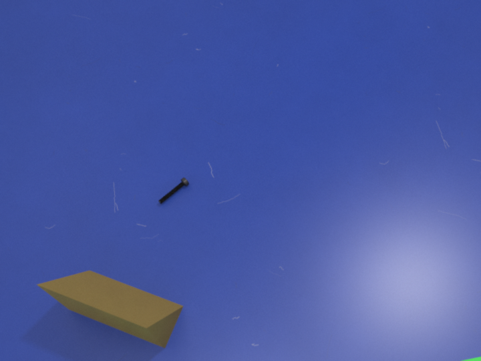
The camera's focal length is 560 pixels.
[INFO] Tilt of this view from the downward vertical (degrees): 28 degrees
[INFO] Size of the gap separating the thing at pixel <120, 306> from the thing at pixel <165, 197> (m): 0.053 m
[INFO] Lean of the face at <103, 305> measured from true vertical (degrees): 27 degrees
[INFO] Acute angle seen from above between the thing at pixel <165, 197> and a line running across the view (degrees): 42 degrees
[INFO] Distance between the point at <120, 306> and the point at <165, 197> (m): 0.084 m
